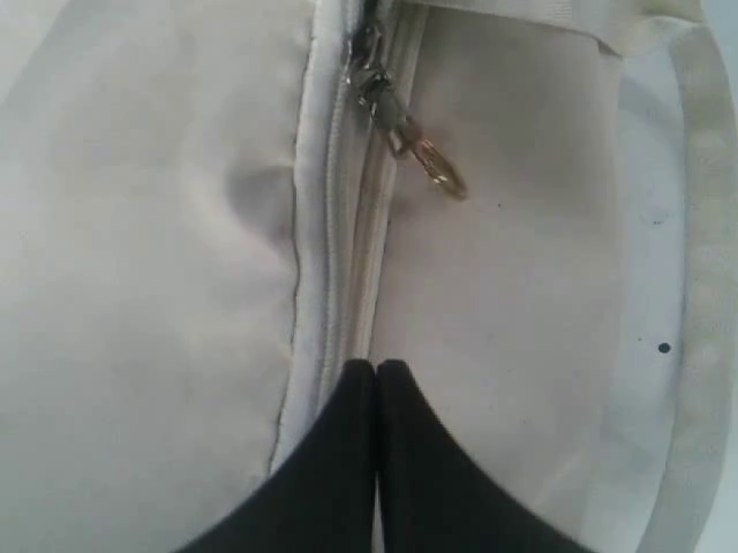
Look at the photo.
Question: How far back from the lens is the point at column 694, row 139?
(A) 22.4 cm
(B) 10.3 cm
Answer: A

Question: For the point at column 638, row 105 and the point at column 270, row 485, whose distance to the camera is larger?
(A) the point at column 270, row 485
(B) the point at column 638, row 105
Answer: B

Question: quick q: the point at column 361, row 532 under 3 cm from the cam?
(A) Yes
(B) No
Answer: B

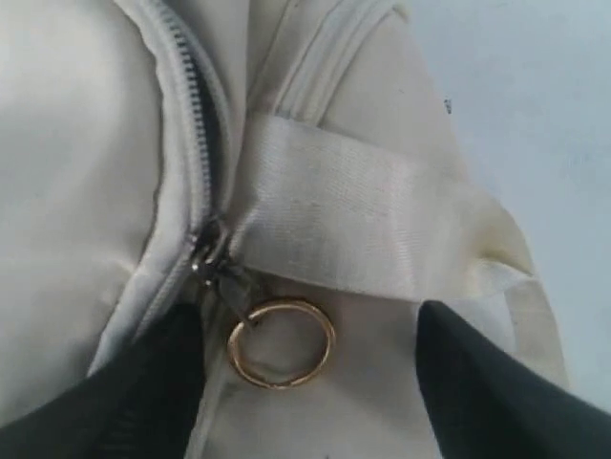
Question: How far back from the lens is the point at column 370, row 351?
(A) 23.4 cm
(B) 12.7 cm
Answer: B

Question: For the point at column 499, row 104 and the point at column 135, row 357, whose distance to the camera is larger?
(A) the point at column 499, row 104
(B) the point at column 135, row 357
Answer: A

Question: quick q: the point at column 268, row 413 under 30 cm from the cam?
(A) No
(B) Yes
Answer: B

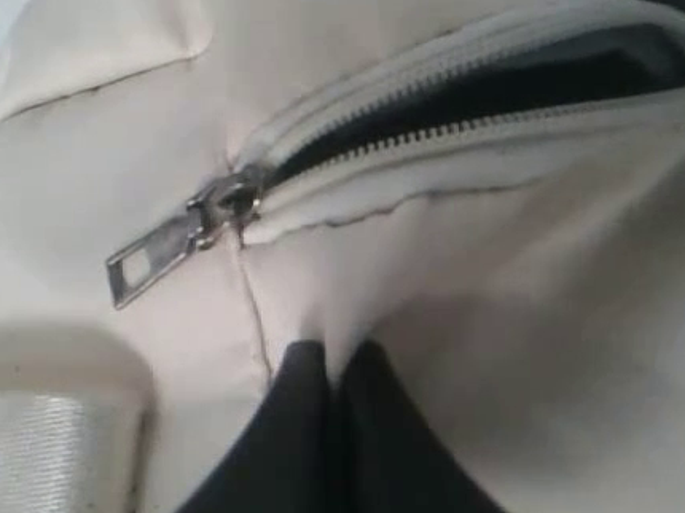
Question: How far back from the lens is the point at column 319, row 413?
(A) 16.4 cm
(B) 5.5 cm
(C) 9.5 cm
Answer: C

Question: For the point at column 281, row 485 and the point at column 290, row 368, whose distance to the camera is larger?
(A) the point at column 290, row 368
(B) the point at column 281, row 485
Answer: A

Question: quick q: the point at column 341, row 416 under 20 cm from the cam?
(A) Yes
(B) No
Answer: A

